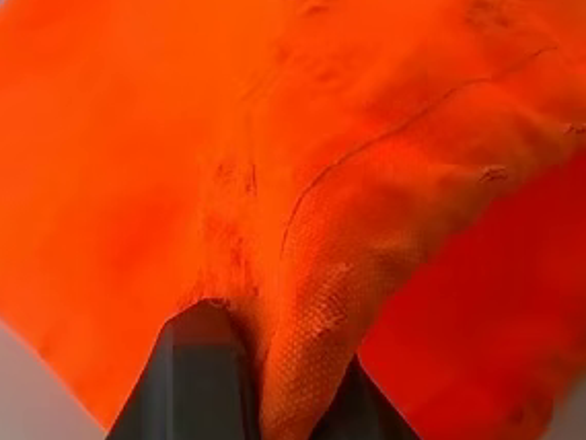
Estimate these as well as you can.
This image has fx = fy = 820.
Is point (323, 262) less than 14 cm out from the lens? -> Yes
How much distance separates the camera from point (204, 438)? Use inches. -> 2.6 in
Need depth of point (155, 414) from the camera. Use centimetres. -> 6.7 cm
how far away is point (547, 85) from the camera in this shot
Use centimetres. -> 10.9 cm
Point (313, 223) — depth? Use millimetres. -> 77 mm
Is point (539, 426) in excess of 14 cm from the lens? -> No
